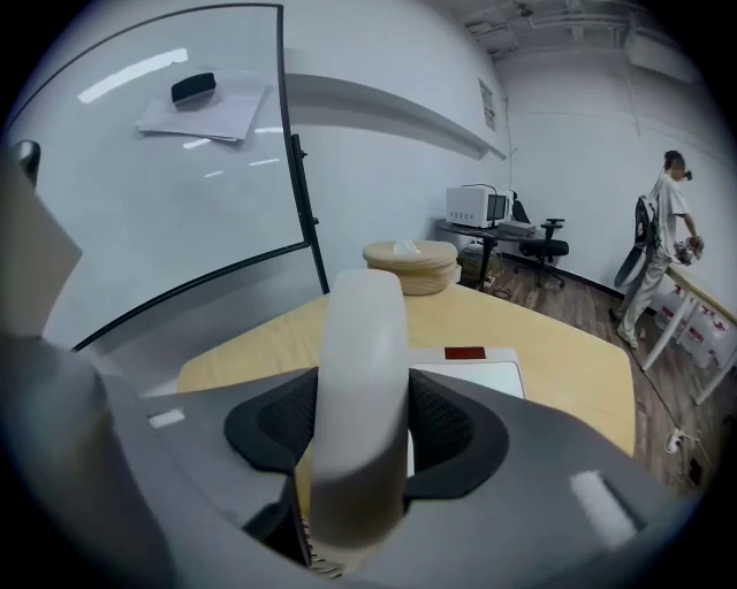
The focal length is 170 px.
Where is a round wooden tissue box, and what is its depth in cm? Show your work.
Pixel: (426, 273)
Opposite edges: (369, 268), (455, 268)
Size in pixels = 455 - 369 = 86 px
Physical size ≈ 18.3 cm
Distance = focal length × physical size / size in pixels = 170 × 18.3 / 86 = 36.2 cm
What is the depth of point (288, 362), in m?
0.246
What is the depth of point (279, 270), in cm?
74.9
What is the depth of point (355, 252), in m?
0.980
